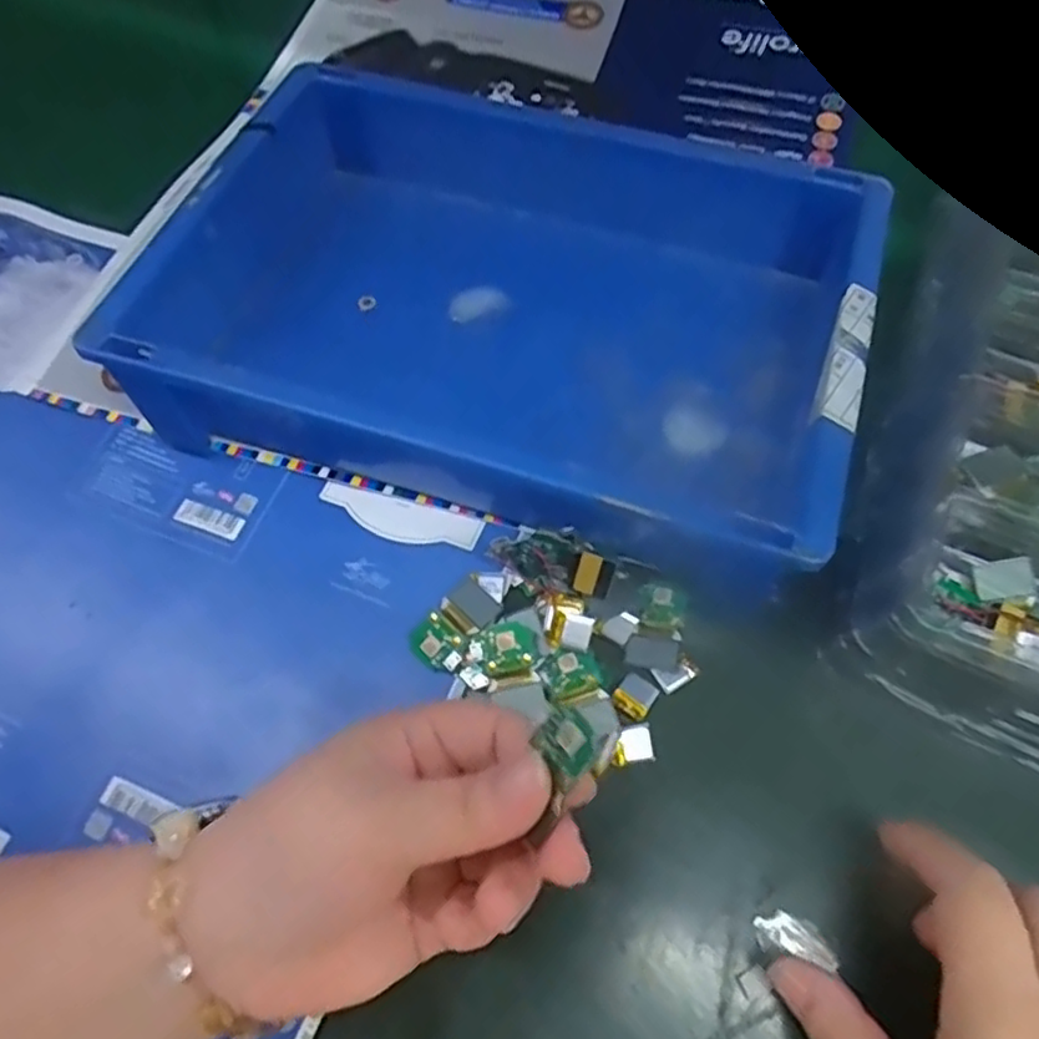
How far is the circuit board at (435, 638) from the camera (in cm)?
31.1
